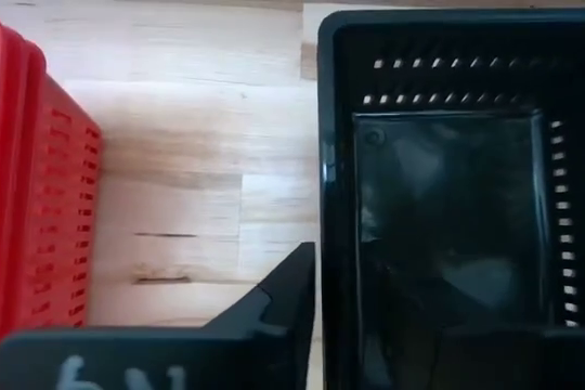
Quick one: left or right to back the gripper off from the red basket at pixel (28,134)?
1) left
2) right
2)
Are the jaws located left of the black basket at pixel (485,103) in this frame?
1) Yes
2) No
1)
